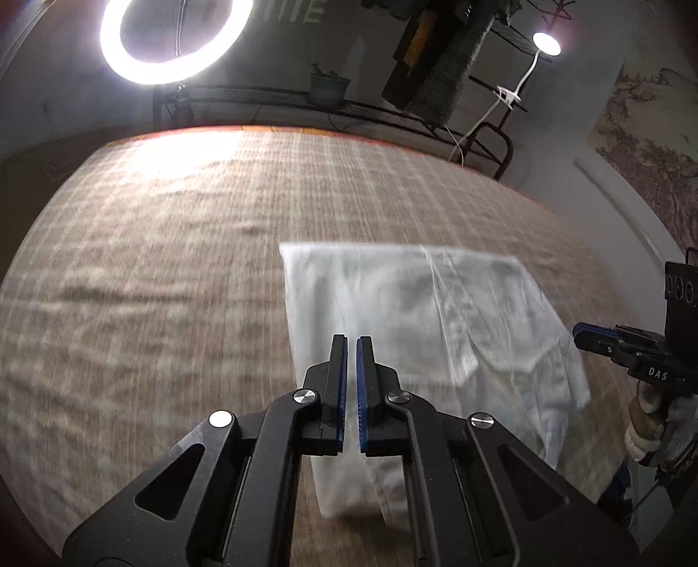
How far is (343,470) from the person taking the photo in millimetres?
126

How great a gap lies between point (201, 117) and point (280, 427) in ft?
4.20

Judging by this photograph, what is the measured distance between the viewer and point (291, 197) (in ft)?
0.89

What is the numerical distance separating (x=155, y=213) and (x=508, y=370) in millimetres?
362

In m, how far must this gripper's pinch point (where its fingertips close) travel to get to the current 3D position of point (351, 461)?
0.07

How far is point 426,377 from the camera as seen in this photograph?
17.9 cm

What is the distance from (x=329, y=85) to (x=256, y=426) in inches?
37.60

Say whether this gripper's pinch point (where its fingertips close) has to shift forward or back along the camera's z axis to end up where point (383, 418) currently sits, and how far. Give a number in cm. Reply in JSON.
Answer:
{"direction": "back", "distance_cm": 5.5}

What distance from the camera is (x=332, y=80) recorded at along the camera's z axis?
2.367 feet

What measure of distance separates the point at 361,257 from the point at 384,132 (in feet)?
3.98

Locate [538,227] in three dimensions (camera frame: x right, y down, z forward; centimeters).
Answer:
(38.8, -10.6, 44.3)

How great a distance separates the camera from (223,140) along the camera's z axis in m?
0.33

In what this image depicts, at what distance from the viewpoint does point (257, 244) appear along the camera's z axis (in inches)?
8.63

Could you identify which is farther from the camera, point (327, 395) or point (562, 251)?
point (562, 251)

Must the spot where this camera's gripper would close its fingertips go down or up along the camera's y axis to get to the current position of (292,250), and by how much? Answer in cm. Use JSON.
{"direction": "up", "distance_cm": 5.9}

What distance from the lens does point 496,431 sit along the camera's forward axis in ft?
0.20

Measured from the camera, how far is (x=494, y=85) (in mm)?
1046

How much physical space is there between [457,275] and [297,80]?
1199 mm

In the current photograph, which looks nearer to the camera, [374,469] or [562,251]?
[374,469]

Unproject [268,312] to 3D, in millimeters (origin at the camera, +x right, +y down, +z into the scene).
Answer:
(-55, 23, 182)

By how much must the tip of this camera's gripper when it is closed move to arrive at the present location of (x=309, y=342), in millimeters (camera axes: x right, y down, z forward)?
(-25, 8, 46)

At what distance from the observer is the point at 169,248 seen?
0.19 metres

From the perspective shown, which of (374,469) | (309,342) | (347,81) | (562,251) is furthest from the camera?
(347,81)

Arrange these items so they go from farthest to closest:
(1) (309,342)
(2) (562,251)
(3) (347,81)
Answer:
(3) (347,81)
(2) (562,251)
(1) (309,342)

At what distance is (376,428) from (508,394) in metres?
0.17

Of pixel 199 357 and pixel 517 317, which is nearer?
pixel 199 357

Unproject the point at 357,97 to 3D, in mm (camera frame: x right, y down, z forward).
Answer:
(44, -881, 1100)
